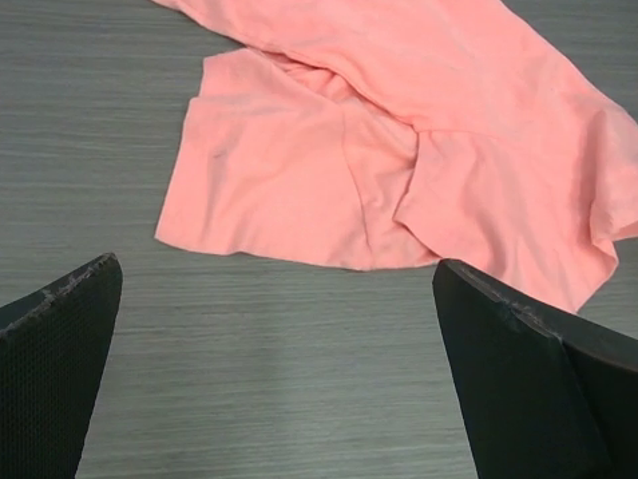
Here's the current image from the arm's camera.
lateral gap to the pink cloth near 392,125	Right by 3.6 inches
tool tip to the pink cloth near 392,125 along axis	10.7 inches
